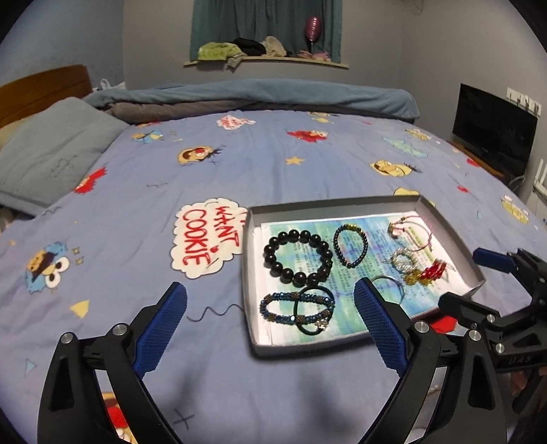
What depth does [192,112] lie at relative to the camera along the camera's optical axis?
0.841m

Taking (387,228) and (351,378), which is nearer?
(351,378)

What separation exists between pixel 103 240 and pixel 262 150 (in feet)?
1.364

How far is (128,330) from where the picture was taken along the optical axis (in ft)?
0.208

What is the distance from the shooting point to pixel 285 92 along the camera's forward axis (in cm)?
91.1

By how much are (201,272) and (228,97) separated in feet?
2.919

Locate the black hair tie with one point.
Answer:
(315, 310)

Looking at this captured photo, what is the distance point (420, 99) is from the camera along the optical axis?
1520 millimetres

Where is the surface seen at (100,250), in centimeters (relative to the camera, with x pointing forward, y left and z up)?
(24.9, 25.9, -4.3)

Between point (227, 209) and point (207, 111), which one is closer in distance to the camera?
point (227, 209)

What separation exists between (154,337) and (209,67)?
2224 millimetres

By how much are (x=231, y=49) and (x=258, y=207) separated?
1986mm

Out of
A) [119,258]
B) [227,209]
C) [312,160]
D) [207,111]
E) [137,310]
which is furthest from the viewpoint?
[207,111]

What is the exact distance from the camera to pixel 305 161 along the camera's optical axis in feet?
1.613

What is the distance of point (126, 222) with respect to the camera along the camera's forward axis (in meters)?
0.303

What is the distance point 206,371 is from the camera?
15.6 cm

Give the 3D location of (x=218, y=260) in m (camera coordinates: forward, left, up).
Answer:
(0.256, 0.066, -0.047)

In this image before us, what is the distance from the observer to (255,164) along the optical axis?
47.4cm
